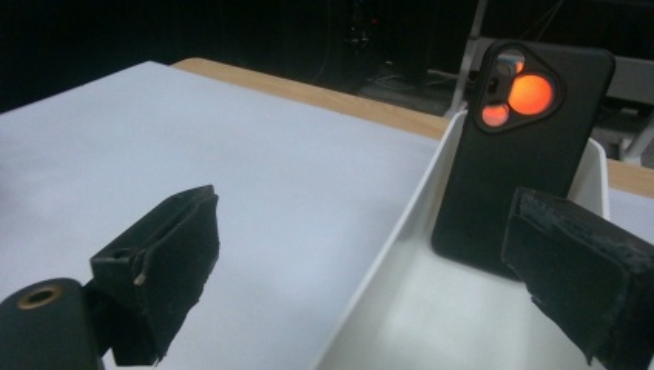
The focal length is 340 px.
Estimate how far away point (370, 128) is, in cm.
42.4
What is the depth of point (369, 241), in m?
0.284
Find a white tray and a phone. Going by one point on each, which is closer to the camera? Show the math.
White tray: at (438, 315), depth: about 23.1 cm
Phone: at (542, 87), depth: about 20.4 cm
Comparison: 20.4 < 23.1
Closer to the camera: phone
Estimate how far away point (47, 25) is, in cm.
96.8
